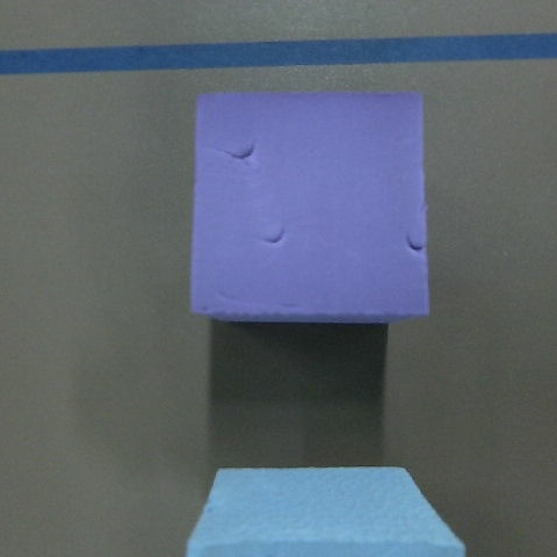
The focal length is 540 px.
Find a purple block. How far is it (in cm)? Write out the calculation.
Pixel: (311, 203)
Edges: (194, 208), (426, 208)
Apparent span = 426 - 194 = 232 px
Real span ≈ 6.1 cm
Depth = focal length * real span / apparent span = 540 * 6.1 / 232 = 14.2 cm
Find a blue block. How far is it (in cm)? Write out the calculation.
Pixel: (324, 516)
Edges: (203, 511), (435, 511)
Apparent span = 435 - 203 = 232 px
Real span ≈ 5.6 cm
Depth = focal length * real span / apparent span = 540 * 5.6 / 232 = 13.0 cm
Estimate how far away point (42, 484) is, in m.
0.196
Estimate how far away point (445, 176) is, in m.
0.202
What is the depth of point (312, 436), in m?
0.194
